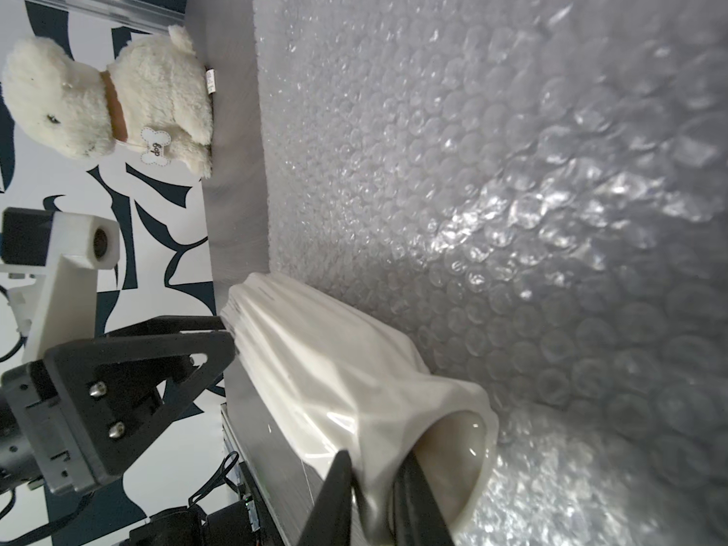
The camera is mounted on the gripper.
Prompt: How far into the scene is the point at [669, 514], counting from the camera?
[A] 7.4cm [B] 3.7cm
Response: [A]

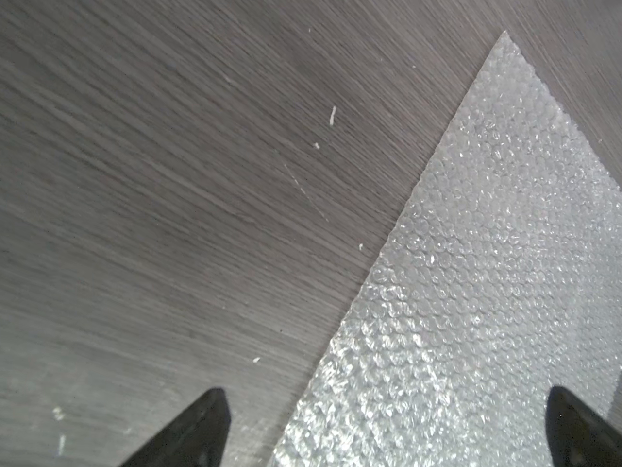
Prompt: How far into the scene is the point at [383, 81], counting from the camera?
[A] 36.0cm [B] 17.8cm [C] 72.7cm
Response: [B]

